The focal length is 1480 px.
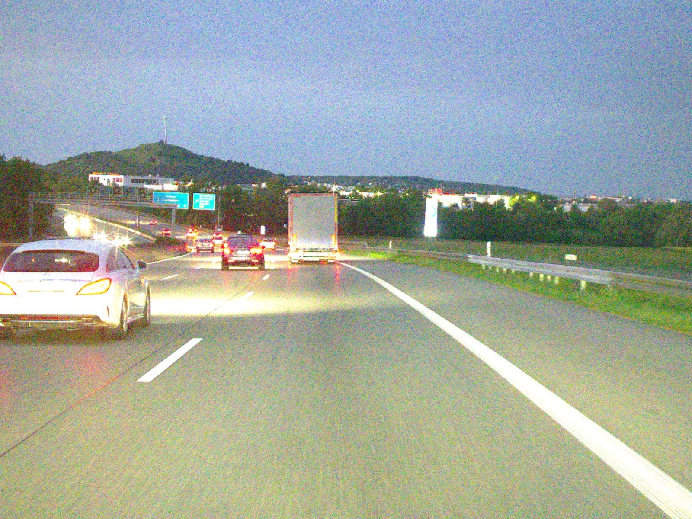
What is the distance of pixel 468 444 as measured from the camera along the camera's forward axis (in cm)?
1073

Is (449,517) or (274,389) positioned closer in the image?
(449,517)

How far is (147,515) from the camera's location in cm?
802

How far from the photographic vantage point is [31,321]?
61.4ft

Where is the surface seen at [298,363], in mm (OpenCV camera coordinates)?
(-558, 1219, 17434)

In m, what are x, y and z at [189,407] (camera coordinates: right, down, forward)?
(-1.37, 1.28, 12.92)

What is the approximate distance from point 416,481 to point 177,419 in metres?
3.43

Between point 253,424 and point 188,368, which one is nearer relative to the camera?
point 253,424

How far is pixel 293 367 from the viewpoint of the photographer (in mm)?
16859

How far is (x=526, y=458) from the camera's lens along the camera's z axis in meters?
10.2

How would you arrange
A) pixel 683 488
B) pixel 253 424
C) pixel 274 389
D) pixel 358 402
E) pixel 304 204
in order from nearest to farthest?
pixel 683 488 → pixel 253 424 → pixel 358 402 → pixel 274 389 → pixel 304 204

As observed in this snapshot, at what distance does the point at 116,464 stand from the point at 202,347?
389 inches

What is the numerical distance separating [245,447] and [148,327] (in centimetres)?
1270

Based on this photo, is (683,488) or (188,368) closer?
(683,488)

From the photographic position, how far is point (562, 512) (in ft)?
26.6

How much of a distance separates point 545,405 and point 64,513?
609 centimetres

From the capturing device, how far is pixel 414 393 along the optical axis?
46.3 ft

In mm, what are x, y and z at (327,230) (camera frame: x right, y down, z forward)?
(-977, -1497, 78017)

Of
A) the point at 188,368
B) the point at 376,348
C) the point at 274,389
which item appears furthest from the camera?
the point at 376,348

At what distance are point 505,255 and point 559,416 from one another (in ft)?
133

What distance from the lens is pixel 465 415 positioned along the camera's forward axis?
12.5 meters

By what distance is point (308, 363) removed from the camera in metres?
17.4

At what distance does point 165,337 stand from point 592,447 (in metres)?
11.8
